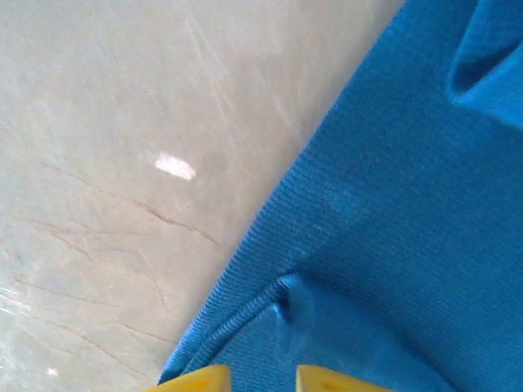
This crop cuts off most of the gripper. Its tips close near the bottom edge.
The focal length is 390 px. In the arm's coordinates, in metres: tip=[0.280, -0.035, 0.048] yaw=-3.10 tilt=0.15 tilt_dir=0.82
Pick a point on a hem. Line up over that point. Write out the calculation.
Hem: pixel (247, 327)
Where the gripper would land: (273, 303)
Offset right in the image ≈ -0.008 m
Offset up in the image ≈ -0.011 m
Image right, in the arm's axes = (cos(yaw), sin(yaw)) = (cos(-3.10), sin(-3.10)) = (-0.999, -0.042)
Image up, in the arm's axes = (-sin(yaw), cos(yaw)) = (0.042, -0.999)
Move = offset right × image right + offset up × image up = -0.008 × (-0.999, -0.042) + (-0.011) × (0.042, -0.999) = (0.008, 0.011) m
Target = tip + move = (0.280, -0.035) + (0.008, 0.011) = (0.288, -0.024) m
Distance to move = √(0.008² + 0.011²) = 0.014 m
Already lined up (within 0.02 m)? 0.014 < 0.02, so yes
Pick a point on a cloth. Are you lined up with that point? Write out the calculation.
Cloth: pixel (426, 247)
Where the gripper would land: (273, 303)
Offset right in the image ≈ 0.041 m
Offset up in the image ≈ 0.021 m
Image right, in the arm's axes = (cos(yaw), sin(yaw)) = (cos(-3.10), sin(-3.10)) = (-0.999, -0.042)
Image up, in the arm's axes = (-sin(yaw), cos(yaw)) = (0.042, -0.999)
Move = offset right × image right + offset up × image up = 0.041 × (-0.999, -0.042) + 0.021 × (0.042, -0.999) = (-0.040, -0.023) m
Target = tip + move = (0.280, -0.035) + (-0.040, -0.023) = (0.240, -0.058) m
Distance to move = √((-0.040)² + (-0.023)²) = 0.046 m
Lined up (within 0.02 m)? 0.046 ≥ 0.02, so no
